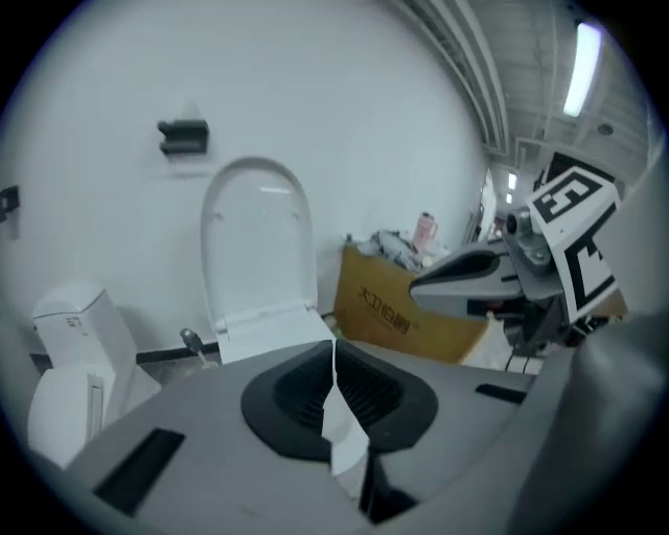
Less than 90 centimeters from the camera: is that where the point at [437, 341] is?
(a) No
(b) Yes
b

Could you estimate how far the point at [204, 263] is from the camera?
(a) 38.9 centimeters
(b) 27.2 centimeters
a

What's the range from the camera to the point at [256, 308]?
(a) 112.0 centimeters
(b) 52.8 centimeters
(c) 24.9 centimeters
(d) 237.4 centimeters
b

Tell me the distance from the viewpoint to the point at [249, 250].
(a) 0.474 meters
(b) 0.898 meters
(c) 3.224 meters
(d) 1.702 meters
a

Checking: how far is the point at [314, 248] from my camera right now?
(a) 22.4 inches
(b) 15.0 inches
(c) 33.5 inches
a

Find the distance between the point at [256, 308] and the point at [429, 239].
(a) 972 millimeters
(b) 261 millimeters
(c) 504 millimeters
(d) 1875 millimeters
a

